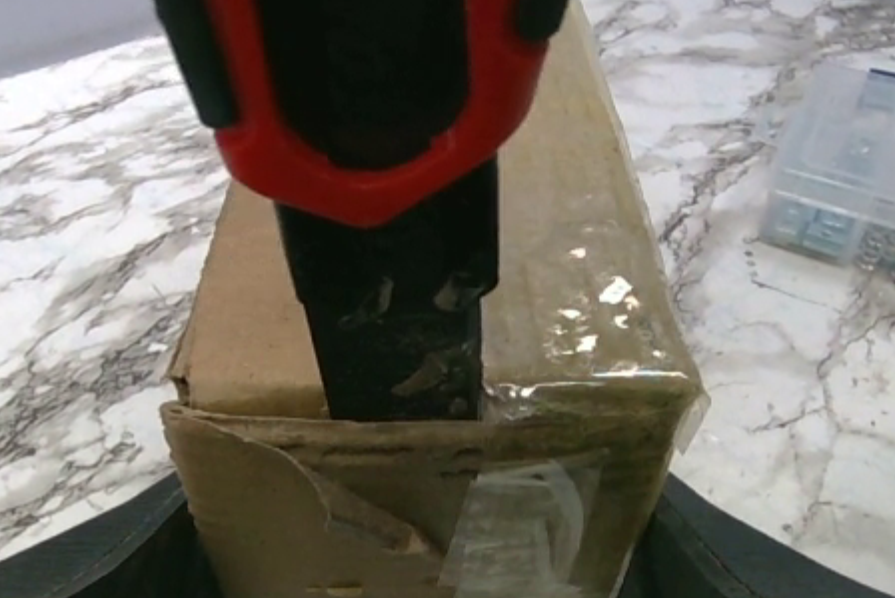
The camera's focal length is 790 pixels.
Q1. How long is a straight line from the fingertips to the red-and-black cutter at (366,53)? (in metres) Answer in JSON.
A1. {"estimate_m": 0.095}

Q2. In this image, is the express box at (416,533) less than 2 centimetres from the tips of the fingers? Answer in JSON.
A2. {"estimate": false}

